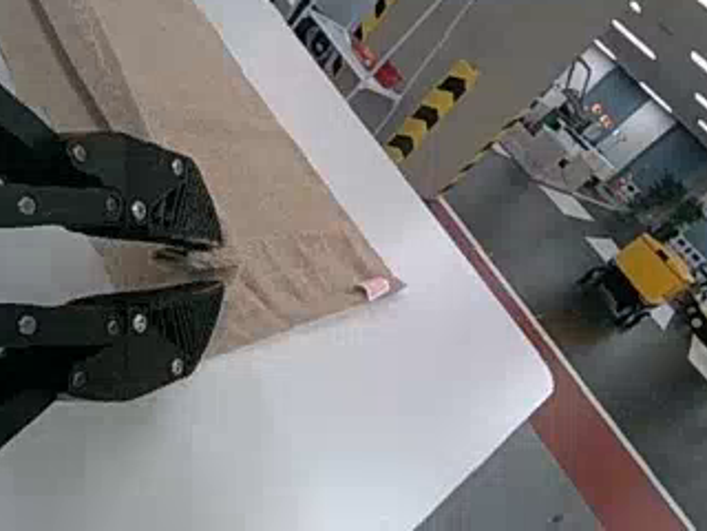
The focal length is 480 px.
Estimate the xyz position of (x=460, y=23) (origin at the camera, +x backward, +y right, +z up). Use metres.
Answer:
(-2.190, 0.500, 1.127)

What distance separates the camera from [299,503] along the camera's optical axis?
0.783ft

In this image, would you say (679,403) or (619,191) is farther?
(619,191)

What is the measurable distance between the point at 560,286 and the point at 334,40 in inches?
108.21

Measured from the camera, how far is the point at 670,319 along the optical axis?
6275mm

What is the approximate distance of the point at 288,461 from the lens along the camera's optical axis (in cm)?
25.0

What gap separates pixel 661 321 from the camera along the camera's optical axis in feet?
19.075

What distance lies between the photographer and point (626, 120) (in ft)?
28.812

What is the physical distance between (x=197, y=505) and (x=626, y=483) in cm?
274.4

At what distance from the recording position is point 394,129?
2.450 meters

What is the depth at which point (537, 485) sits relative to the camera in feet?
6.001

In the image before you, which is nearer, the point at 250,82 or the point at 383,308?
the point at 383,308

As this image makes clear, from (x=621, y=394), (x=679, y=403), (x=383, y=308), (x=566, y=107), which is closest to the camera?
(x=383, y=308)

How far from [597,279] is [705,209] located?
19.977ft

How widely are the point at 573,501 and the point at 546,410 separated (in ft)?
1.537

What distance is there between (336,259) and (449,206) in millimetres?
3079

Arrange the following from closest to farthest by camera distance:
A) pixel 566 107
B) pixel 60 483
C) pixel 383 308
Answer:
1. pixel 60 483
2. pixel 383 308
3. pixel 566 107

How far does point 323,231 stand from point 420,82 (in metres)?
2.147

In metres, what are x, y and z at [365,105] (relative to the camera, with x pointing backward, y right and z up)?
(-2.558, 0.068, 0.856)

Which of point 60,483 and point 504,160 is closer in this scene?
point 60,483

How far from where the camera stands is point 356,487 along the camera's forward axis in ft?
0.869

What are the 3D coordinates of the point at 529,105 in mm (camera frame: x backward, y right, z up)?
(-2729, 1028, 937)

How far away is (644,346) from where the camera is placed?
4434mm
